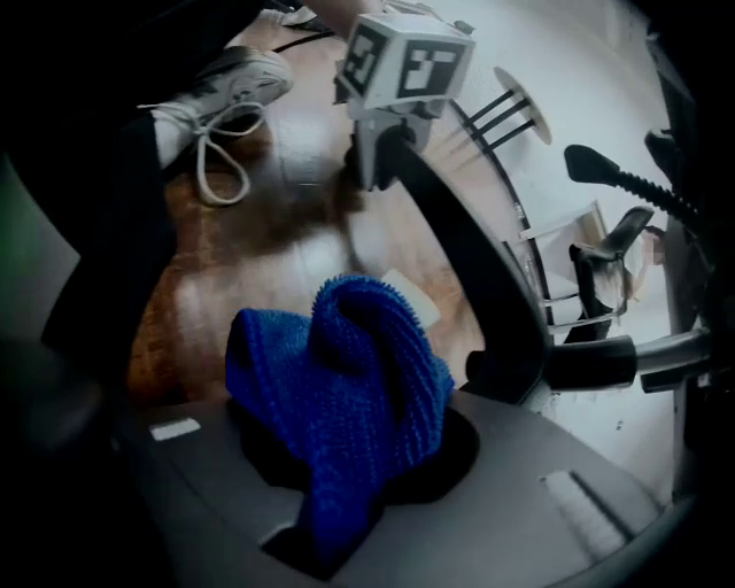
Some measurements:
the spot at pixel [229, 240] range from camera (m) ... 0.147
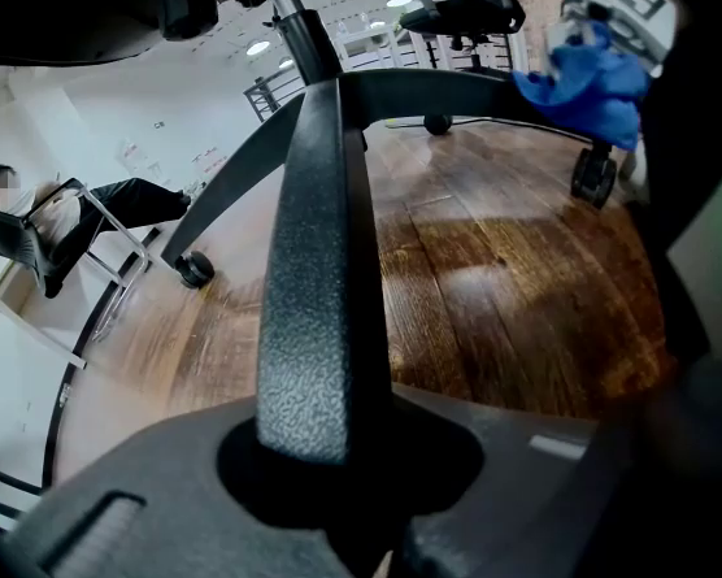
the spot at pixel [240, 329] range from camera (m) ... 0.204
